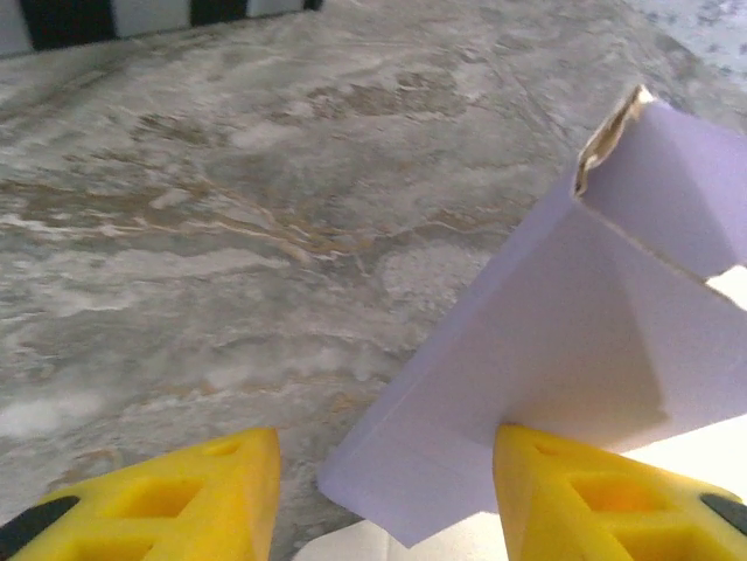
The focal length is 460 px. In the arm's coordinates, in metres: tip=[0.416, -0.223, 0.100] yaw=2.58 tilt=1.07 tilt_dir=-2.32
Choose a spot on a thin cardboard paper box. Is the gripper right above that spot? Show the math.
Thin cardboard paper box: pixel (592, 336)
Where the gripper would land: (312, 507)
Error right in the picture ≈ 0.021 m
Error up in the picture ≈ 0.011 m
Picture right, in the arm's axes = (cos(yaw), sin(yaw)) = (cos(2.58), sin(2.58)) = (-0.846, 0.533)
Picture up, in the arm's axes = (-sin(yaw), cos(yaw)) = (-0.533, -0.846)
Move = error right * picture right + error up * picture up = 0.021 * (-0.846, 0.533) + 0.011 * (-0.533, -0.846) = (-0.024, 0.002) m
Goal = tip + move = (0.416, -0.223) + (-0.024, 0.002) = (0.392, -0.221) m
Distance to move = sqrt((-0.024)^2 + 0.002^2) = 0.024 m
Lined up (within 0.02 m)? 0.024 >= 0.02, so no
